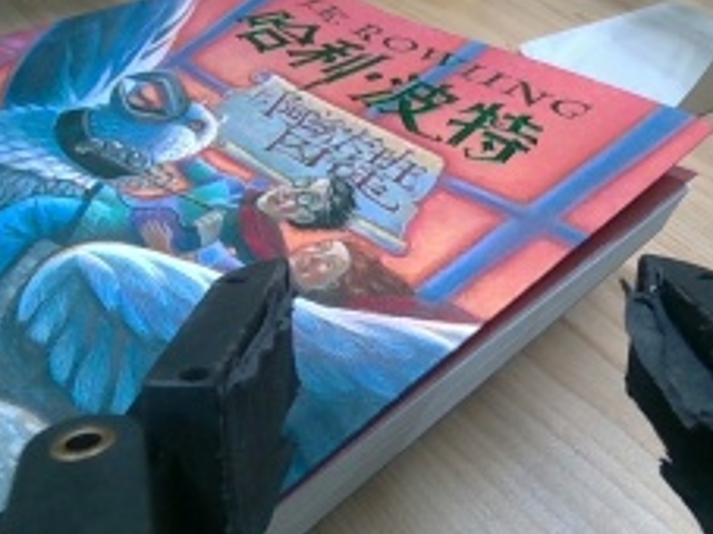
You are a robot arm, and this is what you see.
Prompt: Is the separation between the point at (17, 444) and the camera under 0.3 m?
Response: yes

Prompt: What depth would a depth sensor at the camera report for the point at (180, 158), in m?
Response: 0.167 m

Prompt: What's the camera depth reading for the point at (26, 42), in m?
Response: 0.199 m

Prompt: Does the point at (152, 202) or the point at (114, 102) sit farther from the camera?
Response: the point at (114, 102)

